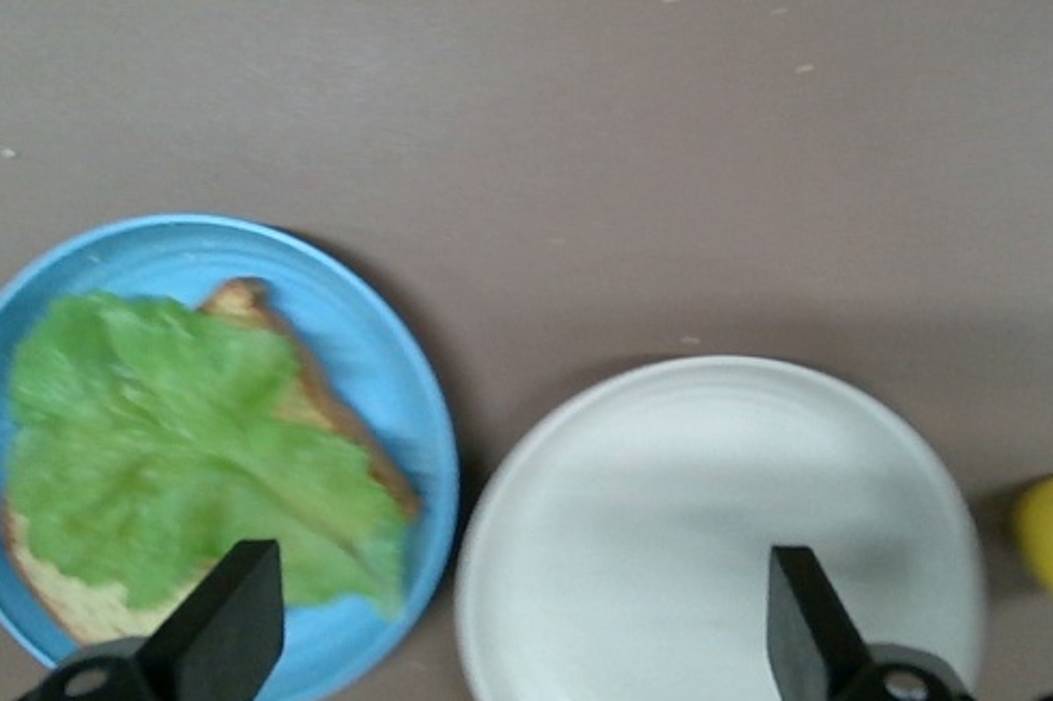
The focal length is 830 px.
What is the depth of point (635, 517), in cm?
33.4
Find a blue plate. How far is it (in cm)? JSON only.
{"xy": [175, 256], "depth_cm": 32.9}
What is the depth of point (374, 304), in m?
0.31
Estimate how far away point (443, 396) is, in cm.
33.8
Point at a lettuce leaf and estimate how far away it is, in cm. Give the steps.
Position in the image: (155, 456)
Endpoints: (11, 446), (365, 459)
Span in pixels = sqrt((365 - 11)**2 + (459 - 446)**2) = 354 px
Physical span ~ 14.0 cm
Distance = focal length * physical span / span in pixels = 830 * 14.0 / 354 = 32.8 cm
